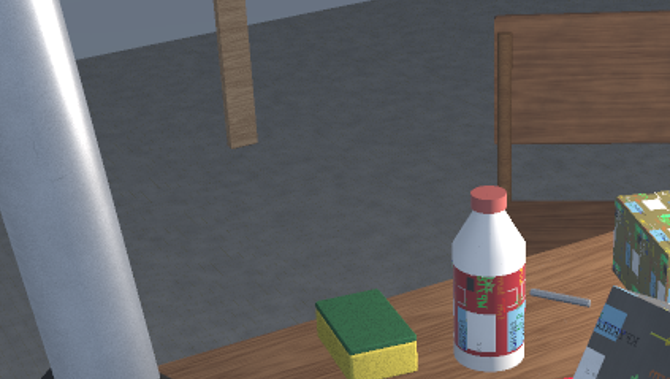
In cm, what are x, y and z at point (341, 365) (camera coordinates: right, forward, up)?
(0.6, 111.7, -15.7)

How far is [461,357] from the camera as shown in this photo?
112.1 centimetres

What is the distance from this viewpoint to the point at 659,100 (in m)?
2.470

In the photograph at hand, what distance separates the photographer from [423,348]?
115.3 centimetres

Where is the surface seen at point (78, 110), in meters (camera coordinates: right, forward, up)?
(-0.145, 0.707, 0.045)

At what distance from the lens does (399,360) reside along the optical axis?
3.623 feet

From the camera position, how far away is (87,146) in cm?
71.7

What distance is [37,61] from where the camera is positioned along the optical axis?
67.5 centimetres

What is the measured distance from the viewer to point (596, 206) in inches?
100.68

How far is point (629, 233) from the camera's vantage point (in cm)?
120.9
